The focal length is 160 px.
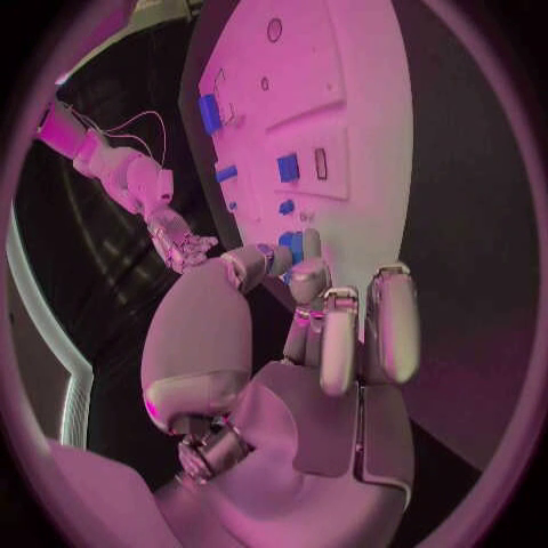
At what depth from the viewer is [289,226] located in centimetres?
22.6

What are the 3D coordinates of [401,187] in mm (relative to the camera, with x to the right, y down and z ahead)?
(92, -52, 86)

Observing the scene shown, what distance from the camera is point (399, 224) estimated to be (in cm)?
9.9

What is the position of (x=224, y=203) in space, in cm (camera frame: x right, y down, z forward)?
(-14.9, -16.6, 42.1)

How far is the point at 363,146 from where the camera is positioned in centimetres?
9.4

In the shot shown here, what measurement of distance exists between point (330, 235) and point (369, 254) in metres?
0.048

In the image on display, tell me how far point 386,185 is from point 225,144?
0.939 ft

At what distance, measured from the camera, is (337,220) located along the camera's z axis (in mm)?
151

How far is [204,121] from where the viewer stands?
0.217 metres

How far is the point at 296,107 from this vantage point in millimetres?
114

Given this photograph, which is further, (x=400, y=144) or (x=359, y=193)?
(x=359, y=193)

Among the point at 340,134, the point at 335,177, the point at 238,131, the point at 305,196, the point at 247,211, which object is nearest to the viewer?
the point at 340,134

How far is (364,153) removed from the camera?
0.096 metres

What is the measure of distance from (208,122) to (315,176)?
0.759 feet

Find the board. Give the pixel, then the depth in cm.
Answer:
(378, 138), 8.2 cm

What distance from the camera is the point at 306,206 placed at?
0.177 metres

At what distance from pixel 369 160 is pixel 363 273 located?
91mm

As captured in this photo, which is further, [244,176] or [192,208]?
[192,208]
